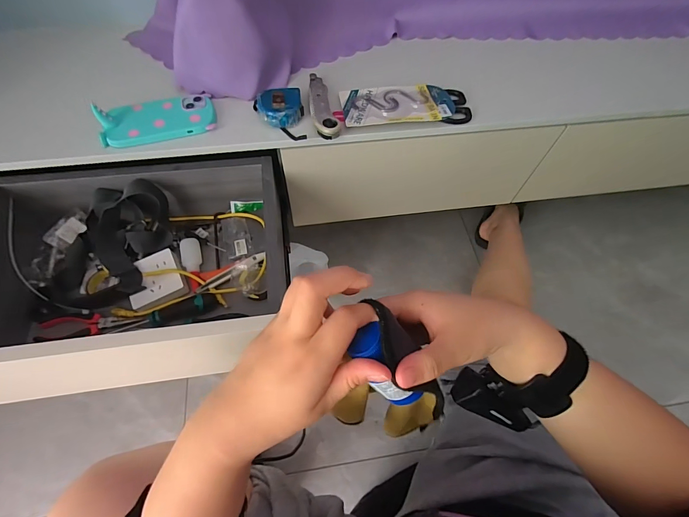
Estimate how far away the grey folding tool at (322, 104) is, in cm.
53.7
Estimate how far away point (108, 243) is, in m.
0.510
